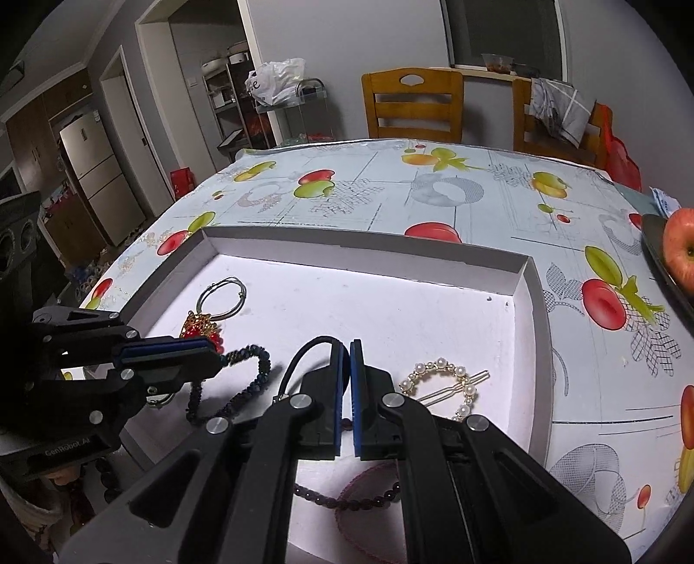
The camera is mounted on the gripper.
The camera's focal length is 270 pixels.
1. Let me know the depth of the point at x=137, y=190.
Roughly 238.7 cm
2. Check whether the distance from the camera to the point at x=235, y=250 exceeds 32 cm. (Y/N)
N
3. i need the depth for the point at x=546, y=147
Roughly 67.5 cm
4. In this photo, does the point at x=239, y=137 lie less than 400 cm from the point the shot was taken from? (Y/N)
Y
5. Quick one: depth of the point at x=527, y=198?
Roughly 25.2 cm
